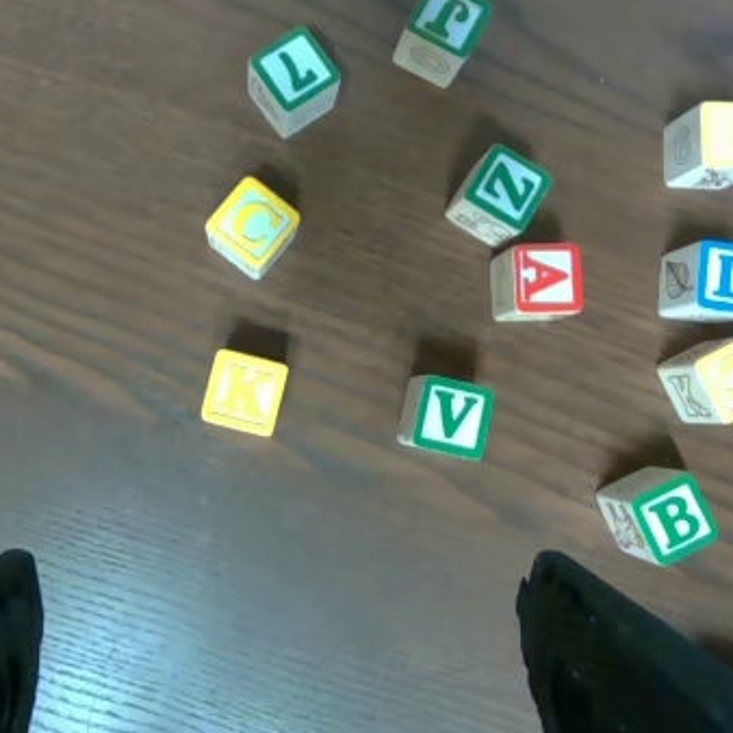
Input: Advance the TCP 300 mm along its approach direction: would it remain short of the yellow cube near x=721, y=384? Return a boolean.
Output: false
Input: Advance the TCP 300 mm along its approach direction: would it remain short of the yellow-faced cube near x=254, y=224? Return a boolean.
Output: false
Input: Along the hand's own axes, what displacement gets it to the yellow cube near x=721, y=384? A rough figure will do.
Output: right: 7 in, down: 3 in, forward: 7 in
